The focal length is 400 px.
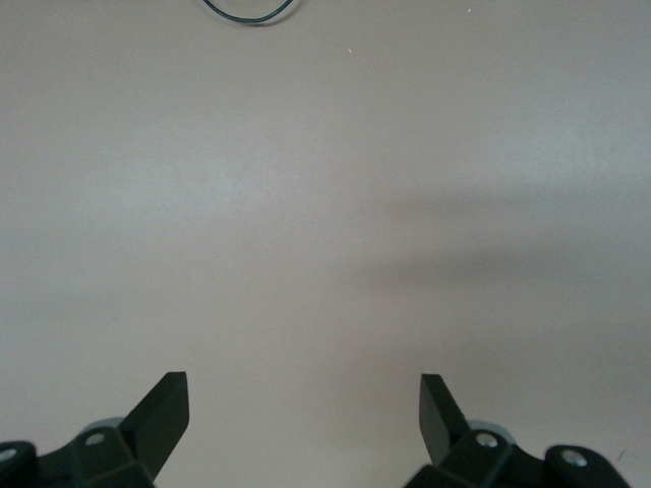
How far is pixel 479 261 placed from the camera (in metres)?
0.547

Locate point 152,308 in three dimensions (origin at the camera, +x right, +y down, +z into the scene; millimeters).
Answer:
(-261, 88, 581)

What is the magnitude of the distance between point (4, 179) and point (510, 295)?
70.2 centimetres

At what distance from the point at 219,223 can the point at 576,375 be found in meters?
0.555

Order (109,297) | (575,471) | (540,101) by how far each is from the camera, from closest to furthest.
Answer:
(575,471), (540,101), (109,297)

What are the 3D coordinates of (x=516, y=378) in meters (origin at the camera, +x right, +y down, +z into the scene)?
(0.272, 0.187, 0.567)

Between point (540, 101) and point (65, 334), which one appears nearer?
point (540, 101)

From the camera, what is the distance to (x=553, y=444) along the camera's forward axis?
625 mm

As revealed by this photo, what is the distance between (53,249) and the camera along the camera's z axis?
578 mm

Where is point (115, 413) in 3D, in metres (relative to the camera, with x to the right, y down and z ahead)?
(-0.357, 0.275, 0.658)

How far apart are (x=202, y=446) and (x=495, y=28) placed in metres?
0.728

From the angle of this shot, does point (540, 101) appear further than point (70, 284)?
No

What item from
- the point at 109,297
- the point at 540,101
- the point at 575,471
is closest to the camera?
the point at 575,471

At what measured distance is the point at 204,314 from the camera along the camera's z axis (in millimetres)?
579

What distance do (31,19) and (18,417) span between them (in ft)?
1.927

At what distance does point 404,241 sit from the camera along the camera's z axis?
0.550m

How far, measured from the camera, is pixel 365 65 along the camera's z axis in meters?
0.525

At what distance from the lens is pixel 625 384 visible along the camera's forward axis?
0.560 meters

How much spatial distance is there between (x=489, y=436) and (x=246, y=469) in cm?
61.1

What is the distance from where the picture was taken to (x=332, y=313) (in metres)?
0.569

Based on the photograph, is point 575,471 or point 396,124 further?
point 396,124

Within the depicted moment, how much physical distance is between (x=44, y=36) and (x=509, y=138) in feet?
2.134

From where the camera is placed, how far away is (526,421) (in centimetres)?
57.5
